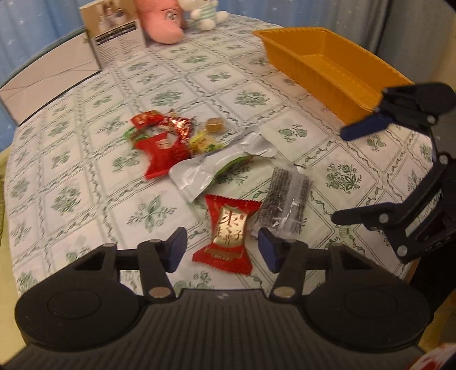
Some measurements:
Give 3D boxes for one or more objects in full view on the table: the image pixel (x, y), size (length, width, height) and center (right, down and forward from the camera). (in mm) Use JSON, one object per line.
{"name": "red candy packet", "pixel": [227, 252], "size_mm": [65, 50, 31], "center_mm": [0, 43, 186]}
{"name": "red candy packet", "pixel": [162, 154], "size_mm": [56, 51, 25], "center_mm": [-76, -36, 239]}

